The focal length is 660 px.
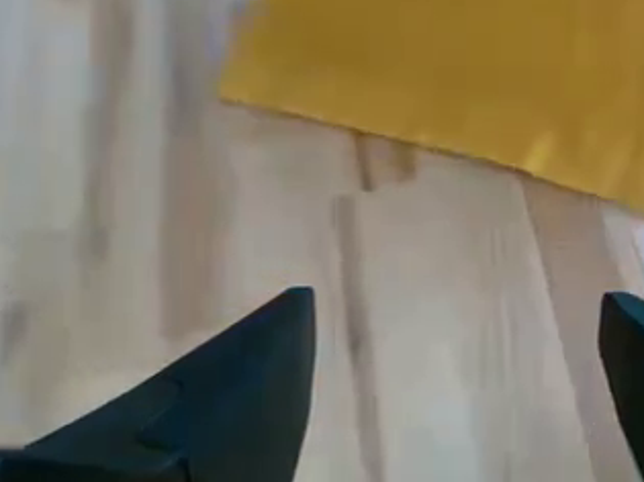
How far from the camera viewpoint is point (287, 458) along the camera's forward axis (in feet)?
0.300

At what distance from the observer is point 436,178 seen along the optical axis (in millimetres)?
295

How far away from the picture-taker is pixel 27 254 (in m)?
0.356

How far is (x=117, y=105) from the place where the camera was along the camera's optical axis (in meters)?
0.369

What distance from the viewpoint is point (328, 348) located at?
0.288 meters

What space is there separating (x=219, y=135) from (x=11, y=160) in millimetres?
124

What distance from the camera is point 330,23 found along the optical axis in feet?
1.102

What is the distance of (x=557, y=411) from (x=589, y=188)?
9.3cm

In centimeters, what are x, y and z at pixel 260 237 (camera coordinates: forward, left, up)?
(31.5, 2.7, 0.2)

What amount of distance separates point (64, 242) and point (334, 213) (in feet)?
0.466

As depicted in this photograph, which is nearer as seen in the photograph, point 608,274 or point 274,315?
point 274,315

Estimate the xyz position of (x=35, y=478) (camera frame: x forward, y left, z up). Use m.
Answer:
(0.039, 0.015, -0.013)

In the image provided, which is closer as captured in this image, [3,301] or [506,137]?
[506,137]

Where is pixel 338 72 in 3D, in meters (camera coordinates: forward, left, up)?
(0.328, -0.009, 0.084)

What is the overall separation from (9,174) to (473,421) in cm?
27.8

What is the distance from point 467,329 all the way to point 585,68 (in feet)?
0.427

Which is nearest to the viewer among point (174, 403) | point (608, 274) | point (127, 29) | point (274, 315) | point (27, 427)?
point (174, 403)

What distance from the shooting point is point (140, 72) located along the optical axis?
14.62 inches

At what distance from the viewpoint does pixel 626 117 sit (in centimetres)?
27.3

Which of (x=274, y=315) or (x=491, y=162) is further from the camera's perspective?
(x=491, y=162)

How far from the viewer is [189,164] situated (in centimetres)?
34.1

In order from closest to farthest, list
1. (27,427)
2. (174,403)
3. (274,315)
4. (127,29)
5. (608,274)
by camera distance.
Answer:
1. (174,403)
2. (274,315)
3. (608,274)
4. (27,427)
5. (127,29)

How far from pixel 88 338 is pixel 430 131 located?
0.187m
